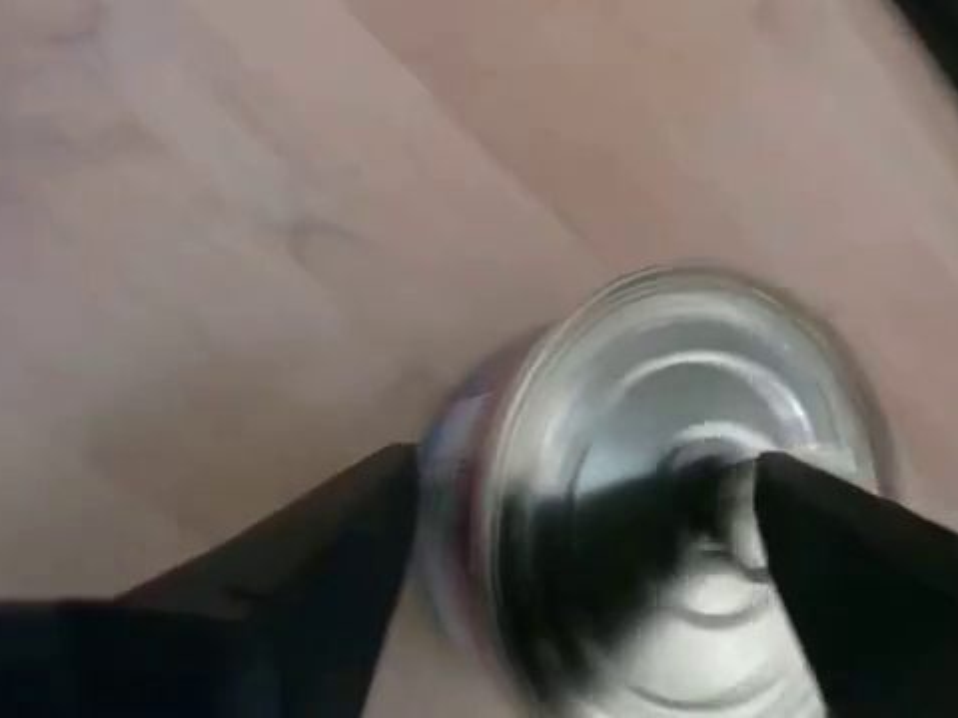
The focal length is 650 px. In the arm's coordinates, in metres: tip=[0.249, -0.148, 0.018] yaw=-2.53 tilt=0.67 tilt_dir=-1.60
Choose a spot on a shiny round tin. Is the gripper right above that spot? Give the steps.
Shiny round tin: at (689, 457)
Going straight down, the gripper lands at: (595, 471)
Gap right in the image ≈ 0.013 m
Gap up in the image ≈ 0.002 m
Image right, in the arm's axes = (cos(yaw), sin(yaw)) = (cos(-2.53), sin(-2.53)) = (-0.819, -0.574)
Image up, in the arm's axes = (-sin(yaw), cos(yaw)) = (0.574, -0.819)
Move = gap right × image right + gap up × image up = 0.013 × (-0.819, -0.574) + 0.002 × (0.574, -0.819) = (-0.009, -0.009) m
Goal = tip + move = (0.249, -0.148) + (-0.009, -0.009) = (0.240, -0.157) m
Length of the move = √((-0.009)² + (-0.009)²) = 0.013 m
Lined up (within 0.02 m)? 0.013 < 0.02, so yes
